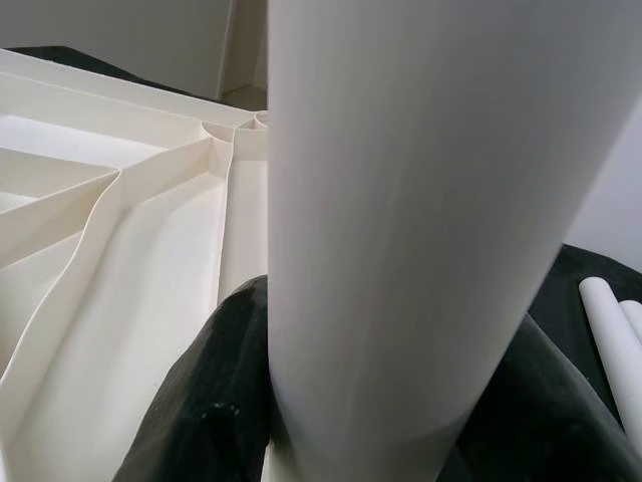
Compute the depth of the surface at (x=322, y=432) in camera coordinates. Round it.
Answer: about 6 centimeters
Compute the depth of the surface at (x=231, y=334) in camera coordinates. Round it.
Answer: about 6 centimeters
Compute the depth of the surface at (x=463, y=36) in camera coordinates. Round it.
Answer: about 4 centimeters
Compute the depth of the surface at (x=501, y=401) in camera coordinates. Round it.
Answer: about 6 centimeters
Compute the depth of the surface at (x=244, y=141) in camera coordinates. Round it.
Answer: about 30 centimeters
Compute the depth of the surface at (x=271, y=424) in camera coordinates. Round it.
Answer: about 7 centimeters
From the camera, how far is the surface at (x=135, y=132)? Round it.
Answer: about 32 centimeters
For the log: distance between the surface at (x=135, y=132) and the surface at (x=322, y=432)? Round it.
Answer: about 31 centimeters
